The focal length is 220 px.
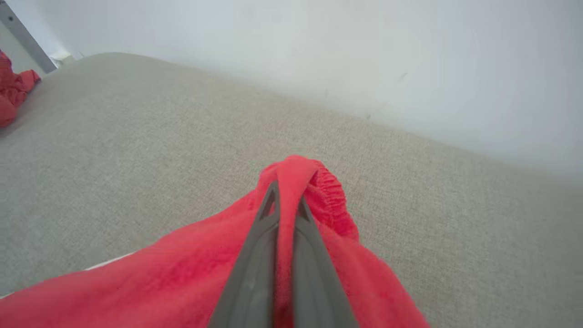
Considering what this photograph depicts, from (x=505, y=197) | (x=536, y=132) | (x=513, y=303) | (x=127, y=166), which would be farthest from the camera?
(x=536, y=132)

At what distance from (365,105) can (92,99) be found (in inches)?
17.12

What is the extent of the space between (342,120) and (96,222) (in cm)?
25.5

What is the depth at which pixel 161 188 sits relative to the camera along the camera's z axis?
197 mm

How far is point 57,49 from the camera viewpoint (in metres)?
0.747

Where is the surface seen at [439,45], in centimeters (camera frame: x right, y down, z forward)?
(20.2, -19.3, 30.4)

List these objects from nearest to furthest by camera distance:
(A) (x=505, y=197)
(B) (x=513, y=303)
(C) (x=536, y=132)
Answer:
(B) (x=513, y=303) < (A) (x=505, y=197) < (C) (x=536, y=132)

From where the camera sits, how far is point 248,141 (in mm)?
228

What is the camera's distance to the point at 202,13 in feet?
1.395

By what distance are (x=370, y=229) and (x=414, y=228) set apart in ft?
0.111

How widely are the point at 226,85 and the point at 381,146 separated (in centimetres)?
22.0

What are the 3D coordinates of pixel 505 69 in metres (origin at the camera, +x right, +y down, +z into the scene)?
(0.286, -0.154, 0.290)

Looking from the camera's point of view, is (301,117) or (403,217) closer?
(403,217)

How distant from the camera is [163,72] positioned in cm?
33.8

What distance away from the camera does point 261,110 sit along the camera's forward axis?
26.3 centimetres

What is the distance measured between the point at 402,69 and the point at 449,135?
5.78 inches

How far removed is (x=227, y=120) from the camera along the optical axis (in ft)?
0.824

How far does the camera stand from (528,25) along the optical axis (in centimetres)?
24.8

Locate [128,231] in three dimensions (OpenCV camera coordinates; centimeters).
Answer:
(-13.3, 3.9, 17.5)

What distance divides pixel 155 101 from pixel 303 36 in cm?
26.2

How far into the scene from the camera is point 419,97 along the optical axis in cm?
36.6

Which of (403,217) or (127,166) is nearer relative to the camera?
(403,217)

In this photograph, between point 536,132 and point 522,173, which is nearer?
point 522,173
